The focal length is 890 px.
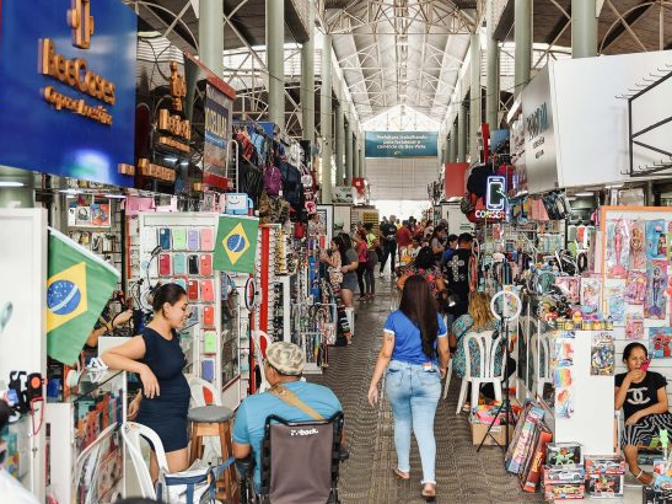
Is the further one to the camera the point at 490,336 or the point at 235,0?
the point at 235,0

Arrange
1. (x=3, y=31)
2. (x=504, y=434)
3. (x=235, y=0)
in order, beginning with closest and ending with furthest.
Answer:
(x=3, y=31) → (x=504, y=434) → (x=235, y=0)

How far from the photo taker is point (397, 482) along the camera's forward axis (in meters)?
6.55

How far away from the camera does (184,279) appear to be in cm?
701

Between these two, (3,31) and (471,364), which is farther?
(471,364)

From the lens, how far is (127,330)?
6.62m

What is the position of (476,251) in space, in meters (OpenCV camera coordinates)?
(2.20, -0.01, 13.92)

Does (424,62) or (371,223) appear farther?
(424,62)

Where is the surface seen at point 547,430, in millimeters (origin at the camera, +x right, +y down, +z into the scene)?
(1553, 1315, 6457)

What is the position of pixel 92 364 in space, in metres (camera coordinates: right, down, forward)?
(-1.29, 0.60, 4.81)

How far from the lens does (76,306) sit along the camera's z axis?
149 inches

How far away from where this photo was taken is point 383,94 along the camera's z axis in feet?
144

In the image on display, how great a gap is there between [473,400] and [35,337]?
5.30m

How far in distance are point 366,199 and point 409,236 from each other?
13.7 m

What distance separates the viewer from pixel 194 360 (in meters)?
6.85

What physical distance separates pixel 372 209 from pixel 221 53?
941 inches

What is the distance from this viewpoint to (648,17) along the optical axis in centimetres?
1831

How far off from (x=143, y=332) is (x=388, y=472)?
2.69 m

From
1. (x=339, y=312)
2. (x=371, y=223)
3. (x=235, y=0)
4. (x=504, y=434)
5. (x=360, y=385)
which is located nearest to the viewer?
(x=504, y=434)

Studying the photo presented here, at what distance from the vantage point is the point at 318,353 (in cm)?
1147

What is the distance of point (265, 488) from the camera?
4341 mm

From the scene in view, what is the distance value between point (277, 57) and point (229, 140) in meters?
7.00

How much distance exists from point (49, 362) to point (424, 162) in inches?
1858
